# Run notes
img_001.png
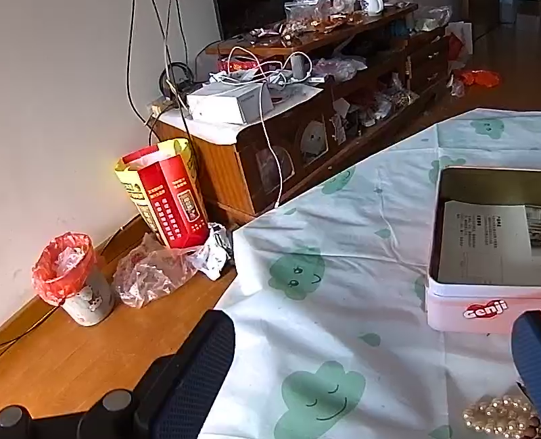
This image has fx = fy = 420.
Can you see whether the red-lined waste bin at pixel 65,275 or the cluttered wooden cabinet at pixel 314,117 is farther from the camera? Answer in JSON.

{"value": "cluttered wooden cabinet"}

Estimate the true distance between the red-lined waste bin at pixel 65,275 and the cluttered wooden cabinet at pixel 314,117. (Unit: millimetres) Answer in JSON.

{"value_mm": 958}

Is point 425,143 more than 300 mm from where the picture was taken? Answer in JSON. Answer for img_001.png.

{"value": true}

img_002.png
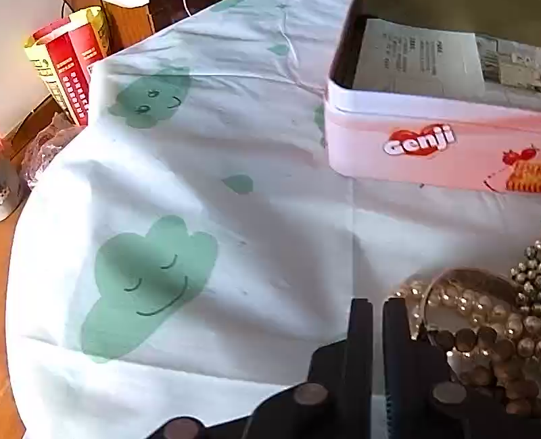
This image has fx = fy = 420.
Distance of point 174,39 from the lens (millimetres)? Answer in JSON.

{"value_mm": 279}

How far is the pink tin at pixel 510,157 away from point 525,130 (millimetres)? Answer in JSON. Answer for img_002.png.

{"value_mm": 16}

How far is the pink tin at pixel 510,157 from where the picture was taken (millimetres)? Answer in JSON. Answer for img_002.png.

{"value_mm": 156}

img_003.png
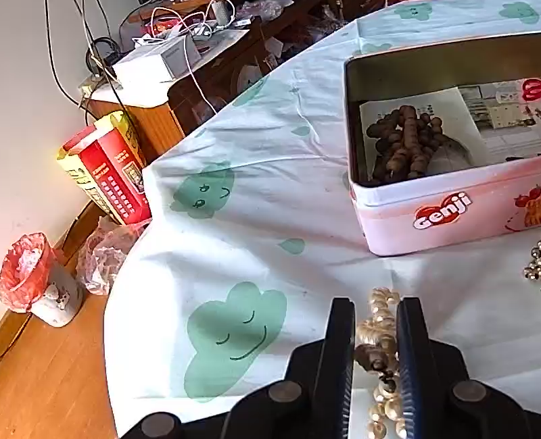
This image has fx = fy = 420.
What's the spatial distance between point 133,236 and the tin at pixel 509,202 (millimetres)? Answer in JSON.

{"value_mm": 1185}

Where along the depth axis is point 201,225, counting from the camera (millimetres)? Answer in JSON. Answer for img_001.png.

{"value_mm": 1418}

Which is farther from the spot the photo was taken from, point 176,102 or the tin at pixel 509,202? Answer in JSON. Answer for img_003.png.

{"value": "point 176,102"}

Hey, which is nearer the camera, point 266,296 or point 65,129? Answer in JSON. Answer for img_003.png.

{"value": "point 266,296"}

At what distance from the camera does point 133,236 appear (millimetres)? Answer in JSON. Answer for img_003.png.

{"value_mm": 1232}

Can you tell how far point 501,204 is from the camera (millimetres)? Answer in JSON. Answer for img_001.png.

{"value_mm": 355}

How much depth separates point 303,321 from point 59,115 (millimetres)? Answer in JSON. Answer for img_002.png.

{"value_mm": 1075}

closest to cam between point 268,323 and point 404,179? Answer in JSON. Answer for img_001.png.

{"value": "point 268,323"}

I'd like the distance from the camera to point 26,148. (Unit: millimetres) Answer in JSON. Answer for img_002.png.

{"value_mm": 1242}

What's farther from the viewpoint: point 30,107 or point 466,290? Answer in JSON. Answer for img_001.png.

{"value": "point 30,107"}

